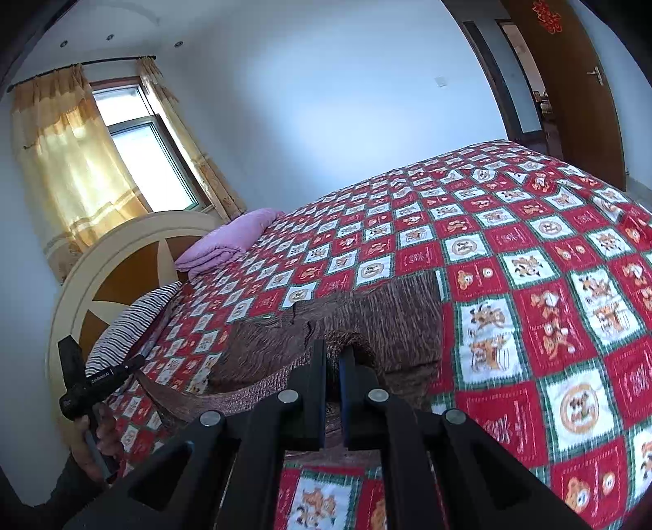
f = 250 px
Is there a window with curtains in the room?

Yes, there is a window with curtains on the left side.

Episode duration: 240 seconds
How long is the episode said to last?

The episode is said to last 240 seconds.

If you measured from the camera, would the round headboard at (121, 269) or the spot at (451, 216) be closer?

The spot at (451, 216)

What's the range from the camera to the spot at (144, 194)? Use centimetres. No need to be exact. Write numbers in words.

One hundred twenty-six centimetres

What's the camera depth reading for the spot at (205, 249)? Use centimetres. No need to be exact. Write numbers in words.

One hundred nineteen centimetres

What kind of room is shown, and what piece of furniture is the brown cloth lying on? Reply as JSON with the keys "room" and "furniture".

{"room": "bedroom", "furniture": "bed"}

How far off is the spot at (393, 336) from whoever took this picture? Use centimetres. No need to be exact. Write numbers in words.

Thirty-three centimetres

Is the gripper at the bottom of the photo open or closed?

The gripper is open, with a gap between its two black jaws.

